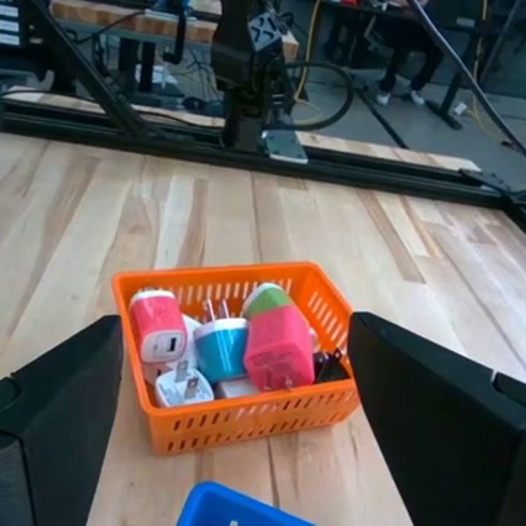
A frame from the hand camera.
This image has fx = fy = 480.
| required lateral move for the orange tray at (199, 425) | left |
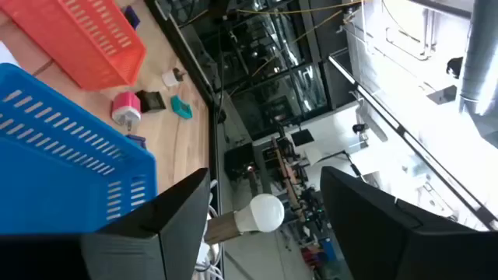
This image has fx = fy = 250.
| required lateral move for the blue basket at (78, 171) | left |
